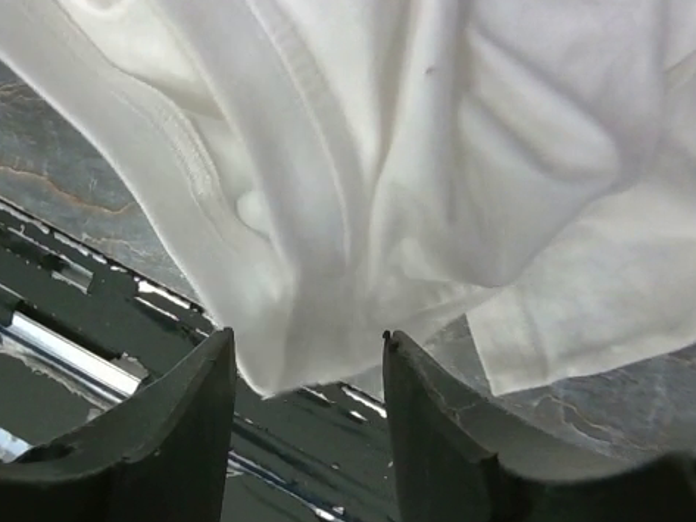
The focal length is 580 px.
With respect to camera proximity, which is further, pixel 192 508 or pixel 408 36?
pixel 408 36

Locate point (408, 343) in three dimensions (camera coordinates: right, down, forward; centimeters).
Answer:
(1.4, 1.9, 13.3)

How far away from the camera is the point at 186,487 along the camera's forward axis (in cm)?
8.7

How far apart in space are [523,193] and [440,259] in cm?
2.5

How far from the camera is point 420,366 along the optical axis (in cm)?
11.6

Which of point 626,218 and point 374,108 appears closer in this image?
point 374,108

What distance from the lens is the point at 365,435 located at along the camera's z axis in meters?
0.250

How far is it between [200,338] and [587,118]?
18.0 cm

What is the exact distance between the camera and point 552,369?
0.741ft

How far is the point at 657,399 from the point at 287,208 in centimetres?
17.4

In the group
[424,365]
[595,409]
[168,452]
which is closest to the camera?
[168,452]

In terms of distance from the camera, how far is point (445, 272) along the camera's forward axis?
14.5 cm

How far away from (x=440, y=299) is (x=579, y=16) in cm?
7.6

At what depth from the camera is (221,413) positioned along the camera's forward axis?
120mm

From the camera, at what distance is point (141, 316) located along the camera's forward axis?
25.4cm

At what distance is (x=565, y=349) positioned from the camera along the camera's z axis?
0.225 metres

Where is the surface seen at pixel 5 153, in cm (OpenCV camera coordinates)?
(-15.1, -4.7, 24.5)

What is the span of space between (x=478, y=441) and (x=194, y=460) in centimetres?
4.6

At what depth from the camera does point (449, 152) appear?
0.134 meters

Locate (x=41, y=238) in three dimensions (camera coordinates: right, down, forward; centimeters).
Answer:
(-13.9, -1.0, 25.3)

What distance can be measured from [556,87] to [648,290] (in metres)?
0.112

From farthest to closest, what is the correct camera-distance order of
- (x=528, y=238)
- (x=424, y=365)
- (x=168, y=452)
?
1. (x=528, y=238)
2. (x=424, y=365)
3. (x=168, y=452)

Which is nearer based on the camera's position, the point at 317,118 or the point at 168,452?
the point at 168,452
